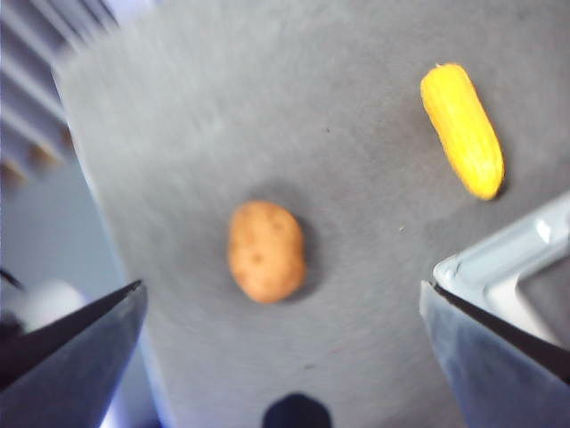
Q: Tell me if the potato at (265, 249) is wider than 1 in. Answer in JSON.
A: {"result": true}
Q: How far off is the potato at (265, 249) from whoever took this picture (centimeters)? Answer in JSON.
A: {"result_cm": 31.4}
